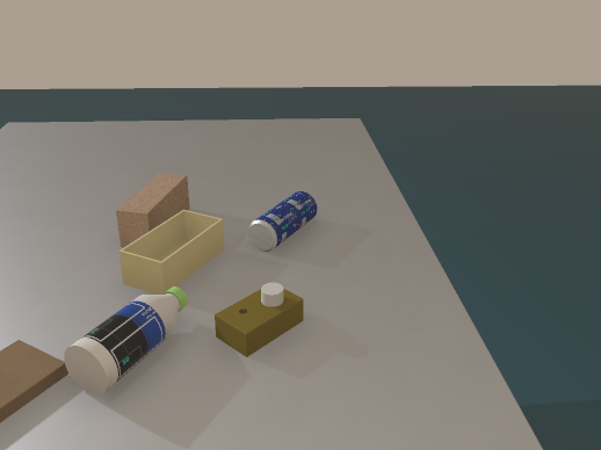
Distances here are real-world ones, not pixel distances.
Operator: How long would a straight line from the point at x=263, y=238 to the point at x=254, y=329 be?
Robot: 233 mm
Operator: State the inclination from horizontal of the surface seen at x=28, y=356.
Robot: 0°
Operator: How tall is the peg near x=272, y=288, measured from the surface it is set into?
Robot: 18 mm
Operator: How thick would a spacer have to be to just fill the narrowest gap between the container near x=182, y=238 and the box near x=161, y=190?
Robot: 25 mm
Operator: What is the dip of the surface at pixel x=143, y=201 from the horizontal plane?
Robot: 0°
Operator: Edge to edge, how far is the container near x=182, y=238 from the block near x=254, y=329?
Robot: 117 mm
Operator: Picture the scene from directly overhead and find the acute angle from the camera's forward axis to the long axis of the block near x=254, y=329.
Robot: 43°
